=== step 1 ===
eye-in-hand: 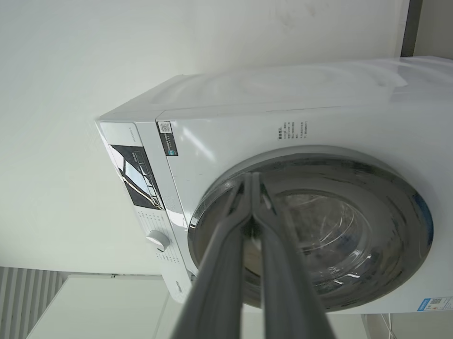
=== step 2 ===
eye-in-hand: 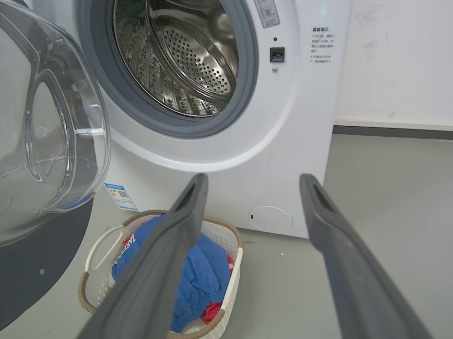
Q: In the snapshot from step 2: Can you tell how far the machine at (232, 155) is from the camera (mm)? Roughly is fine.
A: About 508 millimeters.
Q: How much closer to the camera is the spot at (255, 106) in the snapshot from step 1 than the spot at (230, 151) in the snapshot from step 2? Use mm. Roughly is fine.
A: 101 millimeters.
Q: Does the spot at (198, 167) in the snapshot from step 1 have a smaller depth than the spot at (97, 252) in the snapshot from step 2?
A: Yes.
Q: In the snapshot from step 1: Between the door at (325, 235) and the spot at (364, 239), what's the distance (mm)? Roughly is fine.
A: About 85 millimeters.
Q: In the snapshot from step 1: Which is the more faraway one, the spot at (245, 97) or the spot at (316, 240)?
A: The spot at (316, 240).
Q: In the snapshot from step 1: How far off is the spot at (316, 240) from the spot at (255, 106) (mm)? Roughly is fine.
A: About 369 millimeters.
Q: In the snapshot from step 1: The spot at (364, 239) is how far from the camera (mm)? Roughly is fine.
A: About 498 millimeters.
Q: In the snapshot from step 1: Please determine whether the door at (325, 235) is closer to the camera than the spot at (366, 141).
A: No.
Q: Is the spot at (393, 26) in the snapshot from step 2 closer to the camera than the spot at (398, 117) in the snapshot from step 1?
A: No.
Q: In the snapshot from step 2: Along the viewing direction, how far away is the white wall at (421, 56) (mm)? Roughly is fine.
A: About 733 millimeters.
